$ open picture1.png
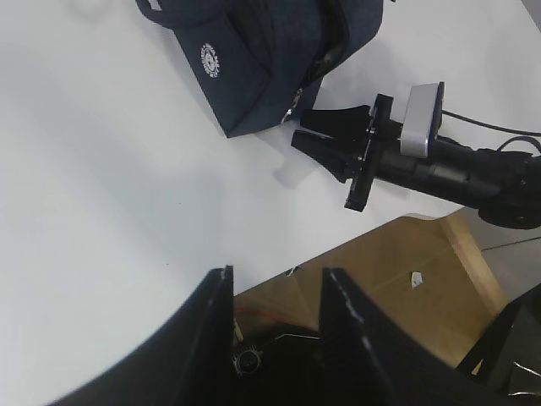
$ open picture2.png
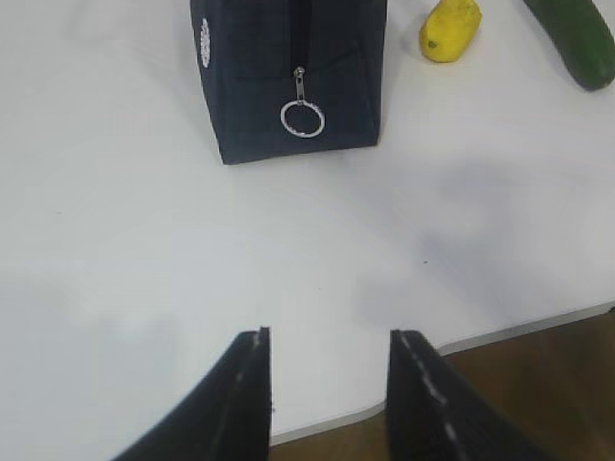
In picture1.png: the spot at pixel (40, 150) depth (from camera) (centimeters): 43
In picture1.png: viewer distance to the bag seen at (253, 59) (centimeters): 38
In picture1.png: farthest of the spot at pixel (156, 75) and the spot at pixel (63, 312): spot at pixel (156, 75)
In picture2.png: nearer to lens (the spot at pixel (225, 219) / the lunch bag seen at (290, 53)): lunch bag seen at (290, 53)
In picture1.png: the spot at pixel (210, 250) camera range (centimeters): 45
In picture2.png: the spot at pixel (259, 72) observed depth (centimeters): 35
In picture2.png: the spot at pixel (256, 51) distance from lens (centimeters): 34
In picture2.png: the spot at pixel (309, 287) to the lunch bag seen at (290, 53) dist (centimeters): 15
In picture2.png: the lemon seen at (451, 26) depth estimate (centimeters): 46
